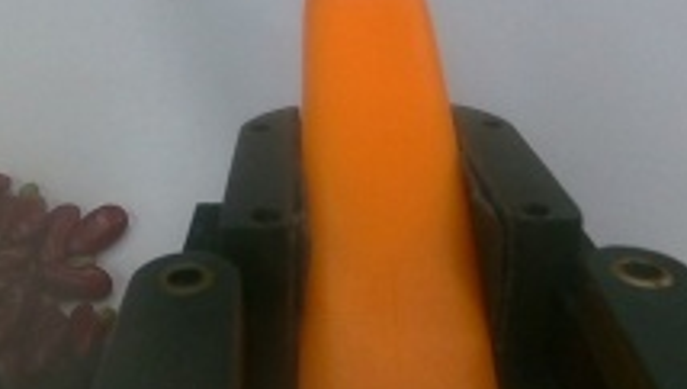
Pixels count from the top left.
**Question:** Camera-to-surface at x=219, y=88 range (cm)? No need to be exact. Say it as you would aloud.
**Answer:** Nineteen centimetres.

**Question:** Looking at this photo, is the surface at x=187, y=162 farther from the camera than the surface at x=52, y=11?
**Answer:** No.

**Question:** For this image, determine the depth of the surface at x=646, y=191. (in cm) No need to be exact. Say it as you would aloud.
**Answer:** Eighteen centimetres.

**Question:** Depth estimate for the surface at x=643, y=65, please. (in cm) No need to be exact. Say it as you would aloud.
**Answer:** Twenty centimetres.

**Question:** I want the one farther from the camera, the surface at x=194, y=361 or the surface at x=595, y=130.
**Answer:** The surface at x=595, y=130.

